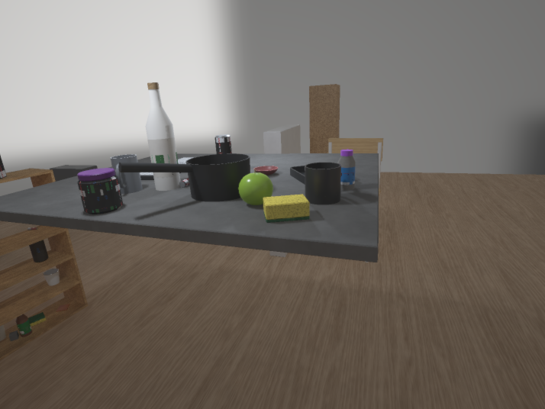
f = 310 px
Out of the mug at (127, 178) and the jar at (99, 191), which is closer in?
jar
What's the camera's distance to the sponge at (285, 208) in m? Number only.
0.619
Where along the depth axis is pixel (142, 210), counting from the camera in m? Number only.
0.734
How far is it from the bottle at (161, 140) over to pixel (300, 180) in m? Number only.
0.415
